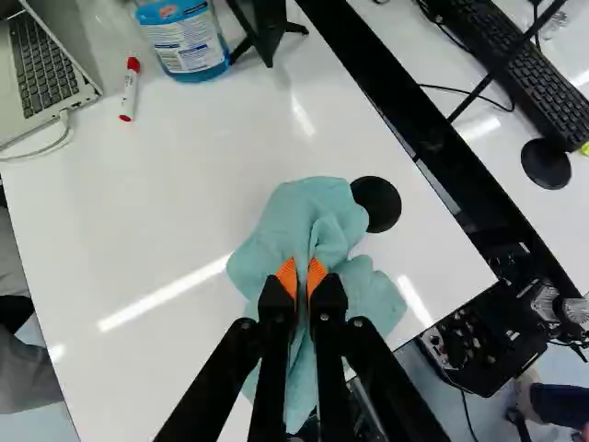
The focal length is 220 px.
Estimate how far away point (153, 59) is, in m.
0.385
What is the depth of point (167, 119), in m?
0.360
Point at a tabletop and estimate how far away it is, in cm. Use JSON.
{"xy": [184, 222], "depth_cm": 32.5}
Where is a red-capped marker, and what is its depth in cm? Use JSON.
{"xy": [131, 89], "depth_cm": 35.6}
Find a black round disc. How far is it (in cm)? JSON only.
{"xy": [376, 203], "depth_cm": 33.3}
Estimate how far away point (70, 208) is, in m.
0.322
